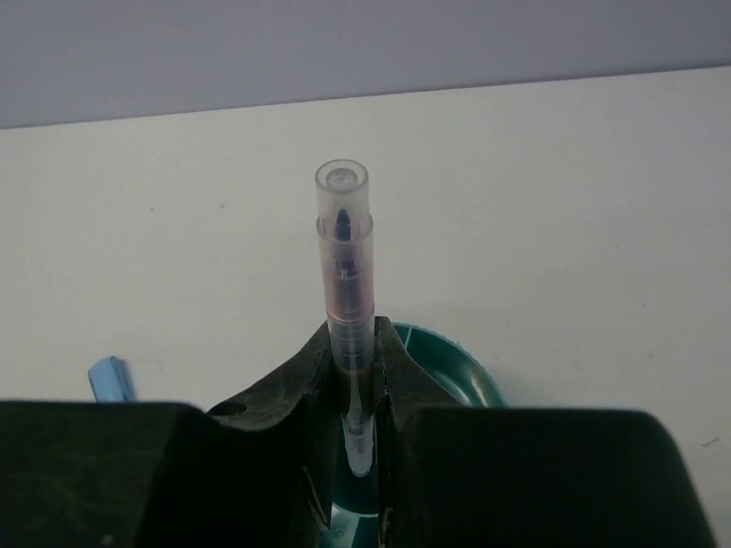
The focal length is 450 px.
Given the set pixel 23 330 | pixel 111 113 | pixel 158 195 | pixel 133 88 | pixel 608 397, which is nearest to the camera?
pixel 608 397

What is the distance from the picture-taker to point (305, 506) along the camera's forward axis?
7.7 cm

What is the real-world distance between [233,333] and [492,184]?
27.3 centimetres

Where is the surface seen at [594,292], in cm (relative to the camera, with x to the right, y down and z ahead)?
(17.5, 1.8, 35.7)

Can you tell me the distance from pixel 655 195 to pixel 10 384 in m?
0.597

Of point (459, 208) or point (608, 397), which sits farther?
point (459, 208)

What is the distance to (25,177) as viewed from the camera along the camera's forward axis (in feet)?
1.745

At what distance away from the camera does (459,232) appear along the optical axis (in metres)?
0.404

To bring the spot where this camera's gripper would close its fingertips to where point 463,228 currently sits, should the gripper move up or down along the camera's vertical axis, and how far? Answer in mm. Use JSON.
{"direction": "up", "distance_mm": 57}

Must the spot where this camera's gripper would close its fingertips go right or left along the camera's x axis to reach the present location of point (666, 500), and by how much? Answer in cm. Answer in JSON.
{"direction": "right", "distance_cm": 2.5}

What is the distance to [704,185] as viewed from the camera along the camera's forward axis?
389 mm

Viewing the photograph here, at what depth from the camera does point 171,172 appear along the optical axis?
1.634 feet

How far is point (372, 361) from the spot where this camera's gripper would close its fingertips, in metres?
0.033

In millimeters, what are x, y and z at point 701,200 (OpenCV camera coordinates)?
(282, -61, 383)

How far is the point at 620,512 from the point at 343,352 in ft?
0.283

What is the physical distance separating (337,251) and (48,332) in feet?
1.458

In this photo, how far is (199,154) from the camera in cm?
50.5

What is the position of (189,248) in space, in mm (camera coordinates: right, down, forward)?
(-184, -22, 442)

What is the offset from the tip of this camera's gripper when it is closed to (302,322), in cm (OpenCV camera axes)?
(-5.7, 2.5, 23.4)

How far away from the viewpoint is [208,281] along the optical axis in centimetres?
41.9

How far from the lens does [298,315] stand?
387 mm

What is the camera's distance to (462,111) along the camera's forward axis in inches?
18.76

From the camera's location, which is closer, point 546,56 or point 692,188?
point 692,188

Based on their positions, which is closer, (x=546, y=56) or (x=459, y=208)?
(x=459, y=208)

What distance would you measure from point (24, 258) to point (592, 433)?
58.4 cm

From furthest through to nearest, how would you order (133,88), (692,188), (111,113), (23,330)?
(111,113), (133,88), (23,330), (692,188)
